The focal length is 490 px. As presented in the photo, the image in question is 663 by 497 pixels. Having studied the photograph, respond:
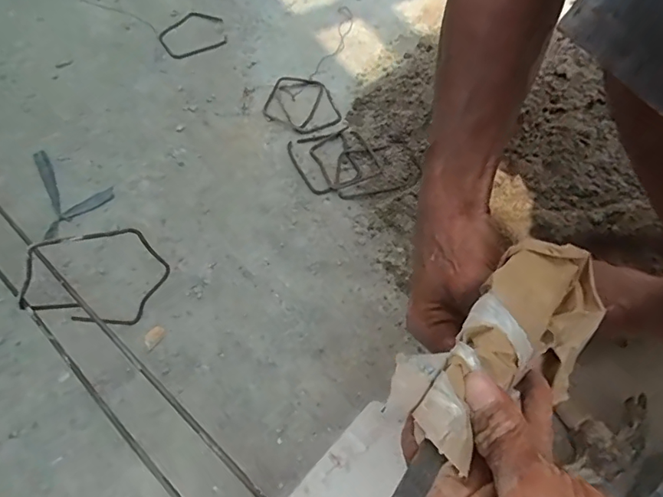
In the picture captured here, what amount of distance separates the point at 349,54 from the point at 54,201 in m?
0.51

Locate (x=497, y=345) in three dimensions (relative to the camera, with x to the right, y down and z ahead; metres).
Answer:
(0.077, 0.045, 0.228)

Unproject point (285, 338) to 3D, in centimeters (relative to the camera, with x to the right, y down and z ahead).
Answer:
(-5.1, 10.0, 53.6)

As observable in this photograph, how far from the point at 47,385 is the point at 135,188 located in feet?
0.86

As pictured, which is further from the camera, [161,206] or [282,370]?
[161,206]

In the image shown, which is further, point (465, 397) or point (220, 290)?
point (220, 290)

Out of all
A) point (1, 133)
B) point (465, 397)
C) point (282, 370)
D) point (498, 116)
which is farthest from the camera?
point (1, 133)

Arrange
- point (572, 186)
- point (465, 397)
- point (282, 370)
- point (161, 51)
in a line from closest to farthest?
point (465, 397) → point (282, 370) → point (572, 186) → point (161, 51)

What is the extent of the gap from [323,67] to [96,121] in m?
0.36

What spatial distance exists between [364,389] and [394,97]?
1.405 ft

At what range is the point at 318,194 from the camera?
0.65 metres

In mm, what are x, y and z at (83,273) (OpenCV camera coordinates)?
(-296, 30, 573)

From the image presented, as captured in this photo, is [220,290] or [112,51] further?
[112,51]

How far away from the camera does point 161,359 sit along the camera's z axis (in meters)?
0.52

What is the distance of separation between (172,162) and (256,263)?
0.678 feet

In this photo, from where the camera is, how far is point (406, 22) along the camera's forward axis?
867 millimetres

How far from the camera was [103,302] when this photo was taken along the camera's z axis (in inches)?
21.56

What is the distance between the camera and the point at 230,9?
87.2cm

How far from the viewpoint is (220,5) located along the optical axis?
2.888 feet

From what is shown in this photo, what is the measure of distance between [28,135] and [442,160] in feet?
2.12

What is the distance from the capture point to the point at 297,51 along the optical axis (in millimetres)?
816

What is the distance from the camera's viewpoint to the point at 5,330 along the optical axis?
1.768 ft

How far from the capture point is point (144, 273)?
58.0 centimetres
